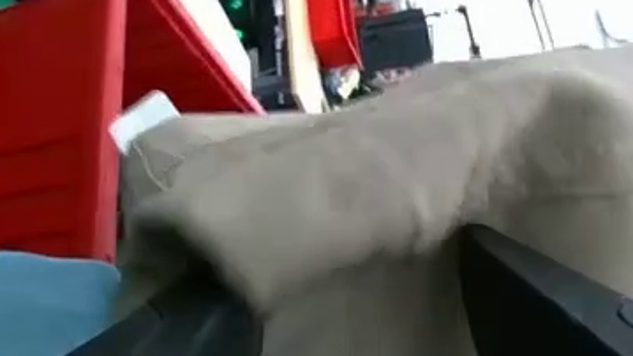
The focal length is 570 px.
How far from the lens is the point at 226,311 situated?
7.3 cm

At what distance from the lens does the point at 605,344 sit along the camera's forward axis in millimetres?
64

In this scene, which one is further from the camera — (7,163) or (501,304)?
(7,163)

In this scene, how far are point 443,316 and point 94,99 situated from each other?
316mm

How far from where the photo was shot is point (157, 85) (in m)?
0.613

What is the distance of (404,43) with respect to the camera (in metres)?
3.795

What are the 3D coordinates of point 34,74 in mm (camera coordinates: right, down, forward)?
(-202, -74, 399)

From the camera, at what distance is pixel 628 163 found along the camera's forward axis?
0.103 meters

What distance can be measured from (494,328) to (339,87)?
364.1cm

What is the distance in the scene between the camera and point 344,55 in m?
3.263

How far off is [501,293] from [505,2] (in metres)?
4.313

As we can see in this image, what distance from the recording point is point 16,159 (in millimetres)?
375

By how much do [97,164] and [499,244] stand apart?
11.89 inches

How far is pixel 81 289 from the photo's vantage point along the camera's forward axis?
30.3 cm

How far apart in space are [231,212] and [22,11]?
1.404 ft

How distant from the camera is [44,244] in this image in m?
0.345

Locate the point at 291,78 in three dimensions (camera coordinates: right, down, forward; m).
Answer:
(-0.123, -0.487, 2.790)

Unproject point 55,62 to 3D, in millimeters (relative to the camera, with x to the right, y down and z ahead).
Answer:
(-185, -82, 397)

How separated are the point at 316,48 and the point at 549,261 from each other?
3217mm

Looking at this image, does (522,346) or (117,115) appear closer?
(522,346)

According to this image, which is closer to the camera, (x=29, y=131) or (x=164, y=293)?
(x=164, y=293)
